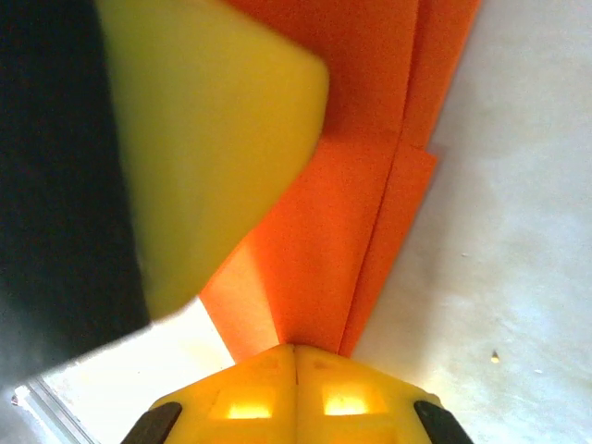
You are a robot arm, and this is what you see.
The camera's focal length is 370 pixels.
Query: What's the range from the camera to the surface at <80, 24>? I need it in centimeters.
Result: 2.4 centimeters.
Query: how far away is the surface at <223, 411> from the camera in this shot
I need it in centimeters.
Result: 6.2 centimeters.
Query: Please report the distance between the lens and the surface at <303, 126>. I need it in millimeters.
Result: 51 millimeters.
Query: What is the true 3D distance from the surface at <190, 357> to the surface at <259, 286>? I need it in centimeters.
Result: 5.5 centimeters.
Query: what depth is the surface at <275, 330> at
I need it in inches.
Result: 3.6 inches.
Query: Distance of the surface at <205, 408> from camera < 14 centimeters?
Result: Yes.
